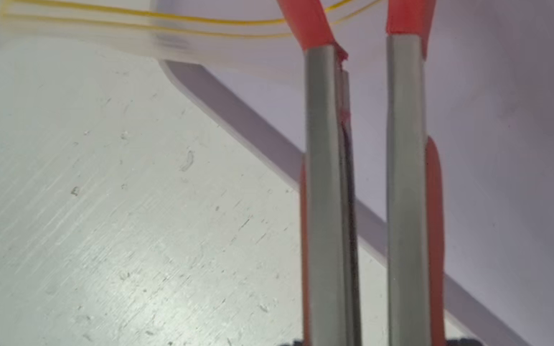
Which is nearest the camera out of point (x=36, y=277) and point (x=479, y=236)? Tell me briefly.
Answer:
Closer: point (x=479, y=236)
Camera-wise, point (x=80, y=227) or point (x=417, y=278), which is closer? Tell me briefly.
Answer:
Looks like point (x=417, y=278).
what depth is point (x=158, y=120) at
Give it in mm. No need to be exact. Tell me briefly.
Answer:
Depth: 208 millimetres.
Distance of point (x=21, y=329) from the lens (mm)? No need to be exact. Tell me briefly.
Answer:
About 222 millimetres from the camera.
